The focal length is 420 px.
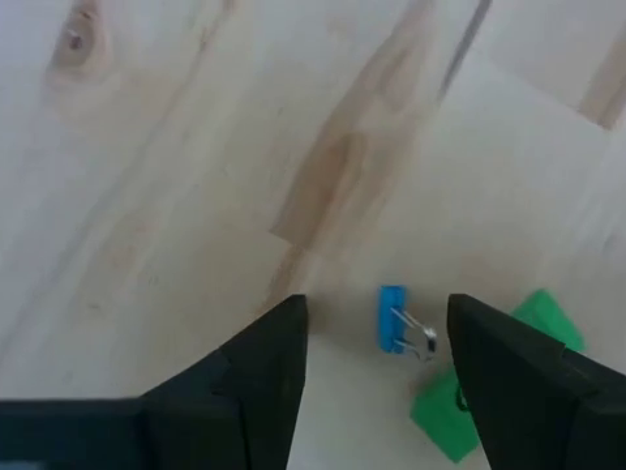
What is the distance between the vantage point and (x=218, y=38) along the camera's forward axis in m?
0.098

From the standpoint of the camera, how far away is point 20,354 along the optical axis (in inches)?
4.24

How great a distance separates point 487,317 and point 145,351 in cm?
8.2

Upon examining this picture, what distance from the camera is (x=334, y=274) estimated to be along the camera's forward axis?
0.105 meters

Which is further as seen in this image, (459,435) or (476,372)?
(459,435)

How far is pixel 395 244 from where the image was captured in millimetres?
104

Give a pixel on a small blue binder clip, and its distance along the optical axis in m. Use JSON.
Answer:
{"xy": [391, 320], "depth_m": 0.104}

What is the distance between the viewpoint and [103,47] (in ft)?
0.324

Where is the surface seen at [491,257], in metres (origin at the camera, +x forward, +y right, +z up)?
(0.105, 0.045, -0.006)

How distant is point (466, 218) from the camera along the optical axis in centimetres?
10.3

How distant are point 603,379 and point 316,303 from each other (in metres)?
0.063

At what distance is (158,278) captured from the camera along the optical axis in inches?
4.15

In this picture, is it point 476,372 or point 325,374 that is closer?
point 476,372

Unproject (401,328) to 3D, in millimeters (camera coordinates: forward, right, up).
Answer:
(105, 22, -24)

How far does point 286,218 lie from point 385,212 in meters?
0.024

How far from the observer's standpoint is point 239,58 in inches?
3.89
